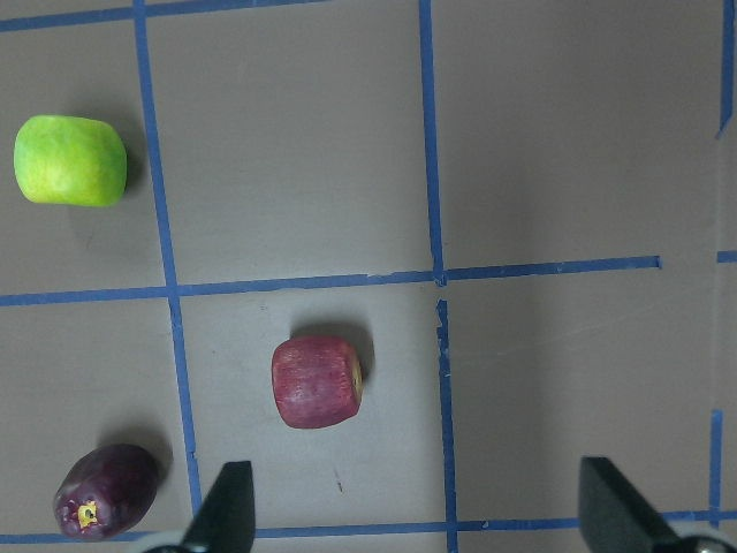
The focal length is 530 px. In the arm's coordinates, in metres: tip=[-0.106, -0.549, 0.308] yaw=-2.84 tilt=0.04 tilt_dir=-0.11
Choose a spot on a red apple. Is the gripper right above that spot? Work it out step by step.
Red apple: at (316, 369)
Going straight down, the gripper lands at: (401, 308)
Error right in the picture ≈ -0.069 m
Error up in the picture ≈ -0.038 m
Picture right, in the arm's axes = (cos(yaw), sin(yaw)) = (cos(-2.84), sin(-2.84)) = (-0.955, -0.297)
Picture up, in the arm's axes = (-sin(yaw), cos(yaw)) = (0.297, -0.955)
Move = error right * picture right + error up * picture up = -0.069 * (-0.955, -0.297) + (-0.038) * (0.297, -0.955) = (0.055, 0.057) m
New position = tip + move = (-0.106, -0.549) + (0.055, 0.057) = (-0.051, -0.492) m
Length of the move = sqrt(0.055^2 + 0.057^2) = 0.079 m
Lined up (within 0.02 m)? 0.079 >= 0.02, so no
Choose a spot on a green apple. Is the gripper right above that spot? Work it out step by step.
Green apple: at (70, 161)
Going straight down, the gripper lands at: (401, 308)
Error right in the picture ≈ -0.251 m
Error up in the picture ≈ 0.127 m
Picture right, in the arm's axes = (cos(yaw), sin(yaw)) = (cos(-2.84), sin(-2.84)) = (-0.955, -0.297)
Picture up, in the arm's axes = (-sin(yaw), cos(yaw)) = (0.297, -0.955)
Move = error right * picture right + error up * picture up = -0.251 * (-0.955, -0.297) + 0.127 * (0.297, -0.955) = (0.277, -0.047) m
New position = tip + move = (-0.106, -0.549) + (0.277, -0.047) = (0.171, -0.596) m
Length of the move = sqrt(0.277^2 + (-0.047)^2) = 0.281 m
Lined up (within 0.02 m)? 0.281 >= 0.02, so no
